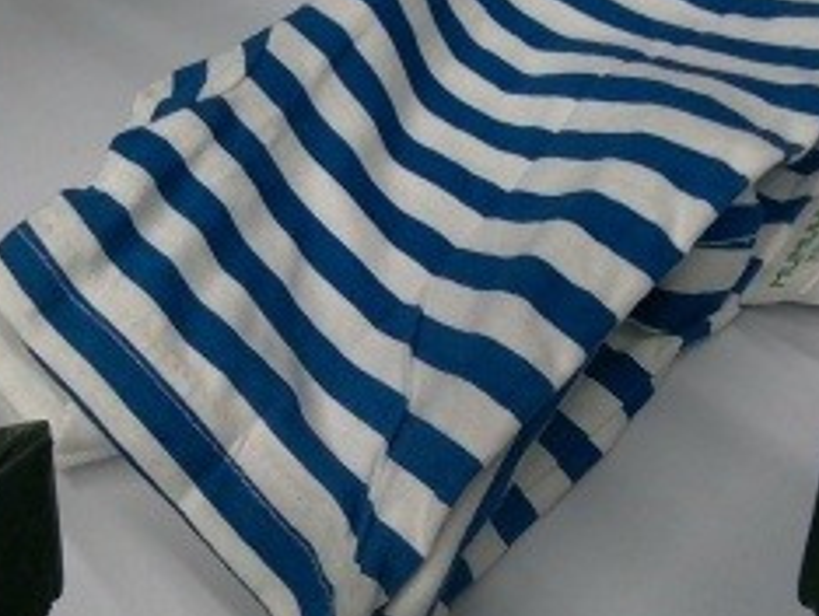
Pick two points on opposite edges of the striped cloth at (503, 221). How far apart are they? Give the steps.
Actual span ≈ 12.3 cm
Endpoints: (288, 19), (663, 372)
Apparent span = √((663 − 288)² + (372 − 19)²) = 515 px
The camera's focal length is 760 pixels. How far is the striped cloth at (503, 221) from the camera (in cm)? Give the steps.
Depth = focal length × actual span / apparent span = 760 × 12.3 / 515 = 18.2 cm
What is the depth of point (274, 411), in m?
0.152
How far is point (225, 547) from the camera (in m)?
0.146
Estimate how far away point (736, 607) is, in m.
0.137
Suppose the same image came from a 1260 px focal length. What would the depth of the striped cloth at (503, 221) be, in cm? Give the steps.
Depth = focal length × actual span / apparent span = 1260 × 12.3 / 515 = 30.1 cm
